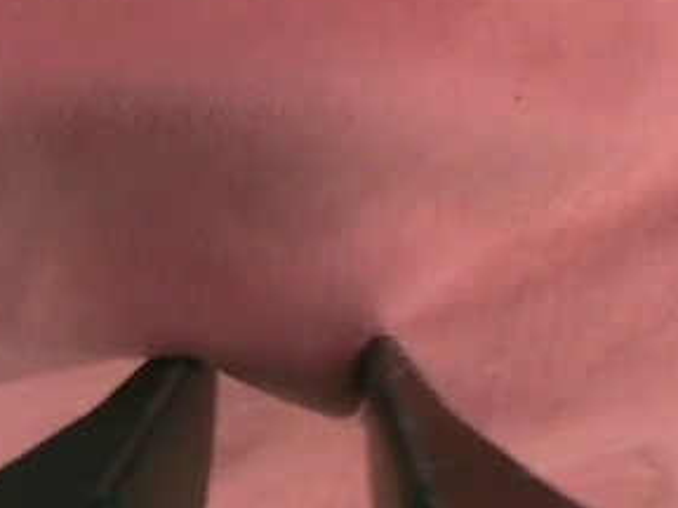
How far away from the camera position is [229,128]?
0.409 feet

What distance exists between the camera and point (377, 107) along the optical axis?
127 millimetres

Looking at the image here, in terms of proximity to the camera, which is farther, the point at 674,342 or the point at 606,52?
the point at 674,342

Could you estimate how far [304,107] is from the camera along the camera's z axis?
0.125 meters

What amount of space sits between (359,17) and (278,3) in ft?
0.036

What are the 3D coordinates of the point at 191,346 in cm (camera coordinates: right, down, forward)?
(-2.2, 1.4, 14.1)

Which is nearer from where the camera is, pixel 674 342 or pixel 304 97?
pixel 304 97

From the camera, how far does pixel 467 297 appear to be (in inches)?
6.01

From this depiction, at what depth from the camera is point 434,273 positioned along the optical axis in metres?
0.147

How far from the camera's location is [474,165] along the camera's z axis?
137mm

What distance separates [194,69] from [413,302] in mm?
53

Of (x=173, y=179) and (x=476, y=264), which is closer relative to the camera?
(x=173, y=179)

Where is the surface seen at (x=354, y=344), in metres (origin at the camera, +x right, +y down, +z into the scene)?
(0.002, 0.014, 0.148)

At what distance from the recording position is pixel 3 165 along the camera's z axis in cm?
12.2

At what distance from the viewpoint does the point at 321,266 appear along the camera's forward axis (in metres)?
0.138

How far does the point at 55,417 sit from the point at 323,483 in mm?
54

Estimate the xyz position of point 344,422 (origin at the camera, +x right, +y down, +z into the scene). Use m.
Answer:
(0.001, 0.031, 0.173)

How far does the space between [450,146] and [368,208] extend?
0.015 metres

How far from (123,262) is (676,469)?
13.0cm

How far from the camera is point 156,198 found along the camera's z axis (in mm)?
129
